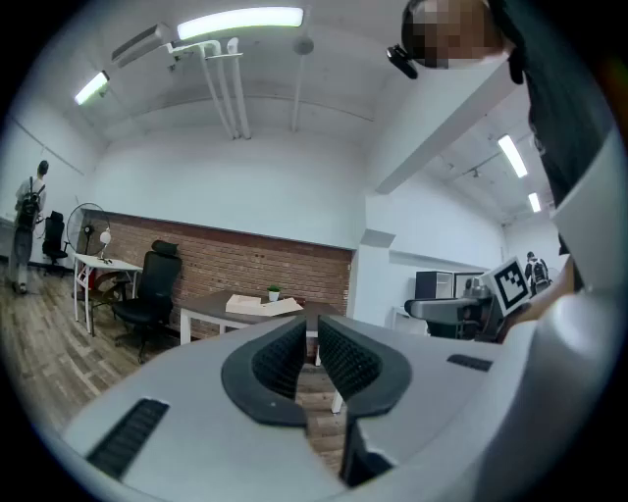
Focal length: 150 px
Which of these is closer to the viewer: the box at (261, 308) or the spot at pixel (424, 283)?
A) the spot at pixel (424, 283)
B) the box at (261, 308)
B
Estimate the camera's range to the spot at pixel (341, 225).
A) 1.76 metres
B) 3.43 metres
A
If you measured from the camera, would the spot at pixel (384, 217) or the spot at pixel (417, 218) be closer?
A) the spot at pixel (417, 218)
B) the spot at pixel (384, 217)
B
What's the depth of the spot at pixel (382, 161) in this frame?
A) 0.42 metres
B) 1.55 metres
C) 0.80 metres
B
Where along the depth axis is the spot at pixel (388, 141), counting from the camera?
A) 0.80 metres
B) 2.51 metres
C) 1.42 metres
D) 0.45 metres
C
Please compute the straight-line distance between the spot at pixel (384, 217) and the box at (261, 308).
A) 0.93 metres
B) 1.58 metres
B
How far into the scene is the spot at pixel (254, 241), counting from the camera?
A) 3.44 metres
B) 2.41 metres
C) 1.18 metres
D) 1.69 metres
D
